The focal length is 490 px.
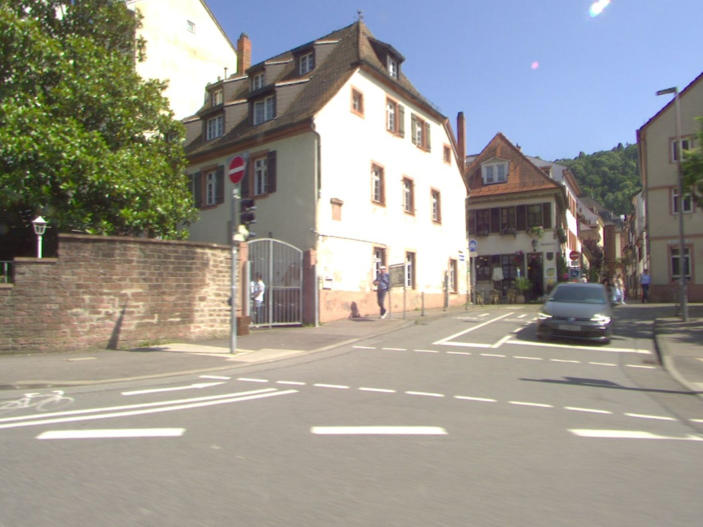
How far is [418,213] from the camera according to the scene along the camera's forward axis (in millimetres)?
22119

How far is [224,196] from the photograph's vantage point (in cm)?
1932

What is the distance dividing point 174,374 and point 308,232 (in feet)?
29.4

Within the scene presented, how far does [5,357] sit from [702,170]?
19.0 meters

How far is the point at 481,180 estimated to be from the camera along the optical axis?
3258 centimetres

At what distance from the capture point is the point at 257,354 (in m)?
10.00

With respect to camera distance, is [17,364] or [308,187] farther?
[308,187]

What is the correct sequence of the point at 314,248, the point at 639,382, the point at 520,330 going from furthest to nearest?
the point at 314,248 → the point at 520,330 → the point at 639,382

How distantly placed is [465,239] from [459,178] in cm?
310

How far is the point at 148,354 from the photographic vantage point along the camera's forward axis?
10.1 meters

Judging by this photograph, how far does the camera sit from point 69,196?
1281 cm

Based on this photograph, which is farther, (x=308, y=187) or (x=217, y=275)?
(x=308, y=187)

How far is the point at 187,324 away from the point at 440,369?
262 inches

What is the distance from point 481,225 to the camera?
32.5m

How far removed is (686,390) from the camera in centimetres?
761

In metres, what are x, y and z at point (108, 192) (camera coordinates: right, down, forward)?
(-6.36, -1.78, 12.97)

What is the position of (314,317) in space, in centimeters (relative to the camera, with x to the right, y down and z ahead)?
(-120, 170, 1593)

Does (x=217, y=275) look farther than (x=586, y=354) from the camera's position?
Yes

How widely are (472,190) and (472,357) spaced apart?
23.8 meters

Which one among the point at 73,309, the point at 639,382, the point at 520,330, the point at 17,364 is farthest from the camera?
the point at 520,330

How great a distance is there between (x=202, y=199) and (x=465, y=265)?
13.8 m

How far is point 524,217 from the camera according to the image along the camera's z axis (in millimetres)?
30910

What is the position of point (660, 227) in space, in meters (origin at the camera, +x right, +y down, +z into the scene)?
(17.84, -2.01, 28.48)
